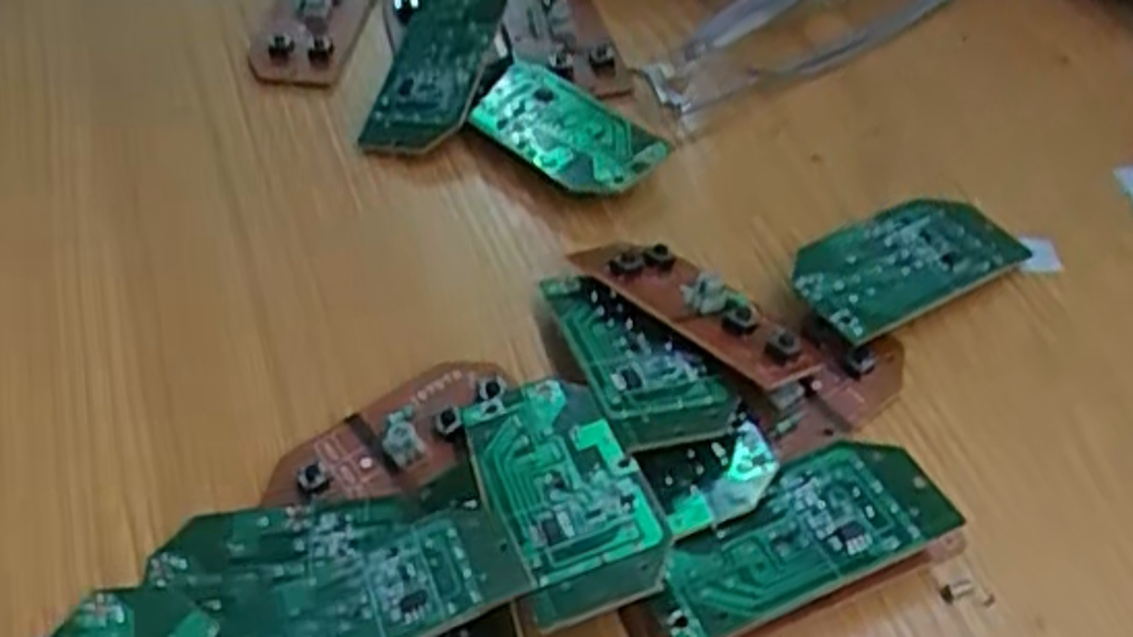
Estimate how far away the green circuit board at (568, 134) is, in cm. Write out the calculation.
Edge pixels: (488, 84), (643, 178)
Real size ≈ 4.8 cm
Size in pixels = √((643 − 488)² + (178 − 84)²) = 181 px
Focal length ≈ 1160 px
Distance = focal length × real size ÷ size in pixels = 1160 × 4.8 ÷ 181 = 30.8 cm
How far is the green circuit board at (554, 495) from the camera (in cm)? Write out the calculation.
Edge pixels: (527, 383), (597, 568)
Real size ≈ 3.9 cm
Size in pixels = √((597 − 527)² + (568 − 383)²) = 198 px
Distance = focal length × real size ÷ size in pixels = 1160 × 3.9 ÷ 198 = 22.8 cm
